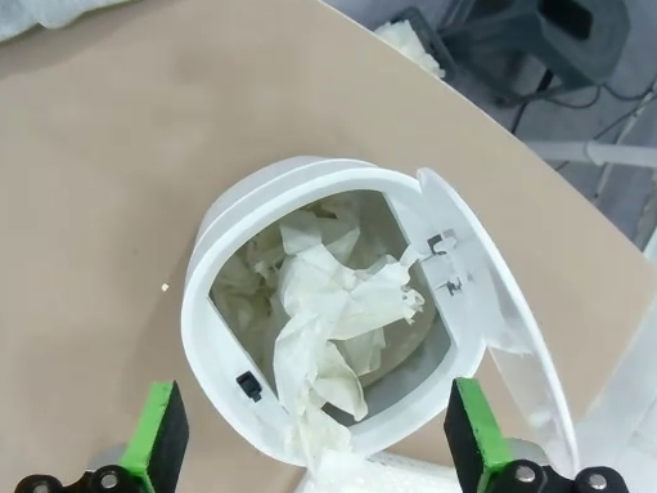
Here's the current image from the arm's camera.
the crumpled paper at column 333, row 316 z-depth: 211mm
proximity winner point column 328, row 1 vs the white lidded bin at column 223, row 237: the white lidded bin at column 223, row 237
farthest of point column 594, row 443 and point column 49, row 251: point column 594, row 443
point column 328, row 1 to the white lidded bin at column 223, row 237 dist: 1127mm
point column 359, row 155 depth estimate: 318mm
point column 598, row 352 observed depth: 421mm
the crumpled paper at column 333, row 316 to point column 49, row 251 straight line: 209mm
